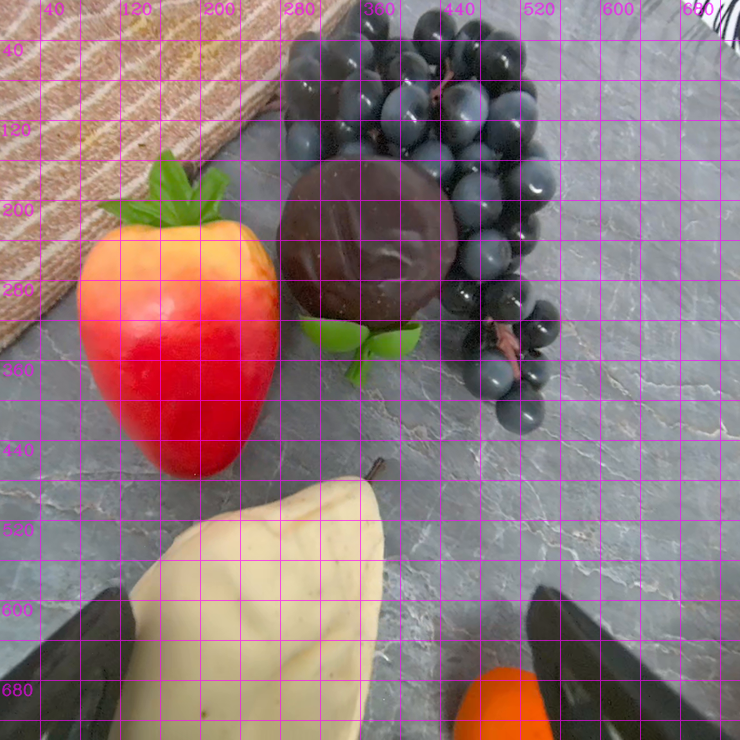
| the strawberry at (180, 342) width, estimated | 2 in |
